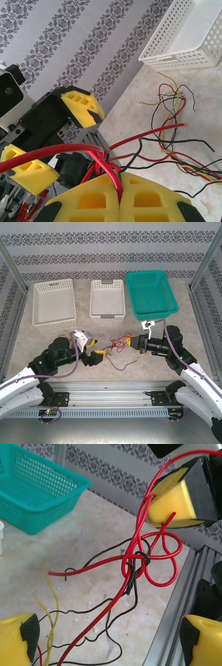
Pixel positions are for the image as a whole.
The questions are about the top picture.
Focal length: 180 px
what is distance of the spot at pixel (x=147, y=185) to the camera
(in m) Close to 0.074 m.
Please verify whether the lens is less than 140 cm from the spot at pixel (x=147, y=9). yes
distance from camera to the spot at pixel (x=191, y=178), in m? Close to 0.330 m.
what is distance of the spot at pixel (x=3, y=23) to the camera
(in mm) That's 626 mm.
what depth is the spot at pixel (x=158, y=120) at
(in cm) That's 49.2 cm.
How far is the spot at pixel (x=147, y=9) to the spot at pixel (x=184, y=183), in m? 0.705 m or so.
